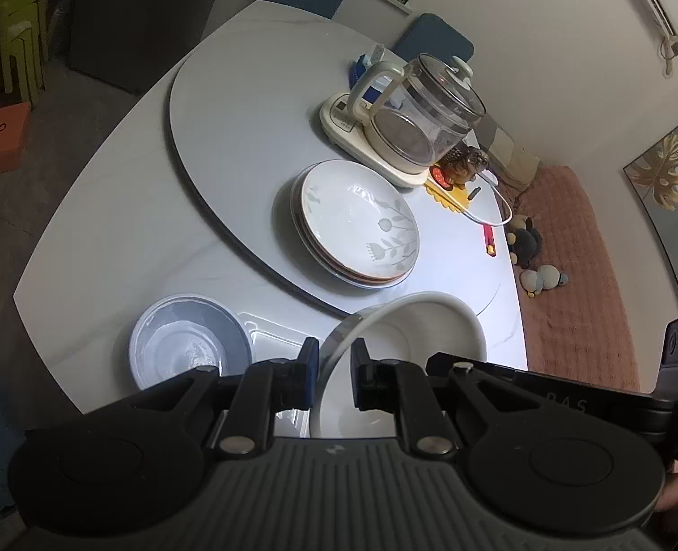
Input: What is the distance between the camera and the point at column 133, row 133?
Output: 0.387m
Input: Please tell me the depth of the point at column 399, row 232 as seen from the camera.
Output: 0.485m
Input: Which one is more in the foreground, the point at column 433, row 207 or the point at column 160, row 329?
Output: the point at column 160, row 329
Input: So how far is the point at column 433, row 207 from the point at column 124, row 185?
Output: 0.539m
